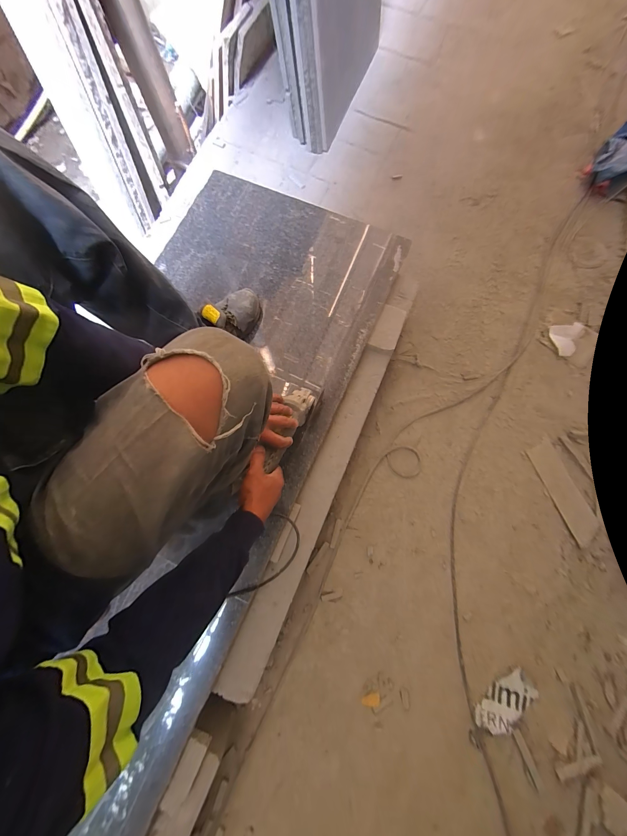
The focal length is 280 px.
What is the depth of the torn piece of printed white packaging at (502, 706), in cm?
71.6
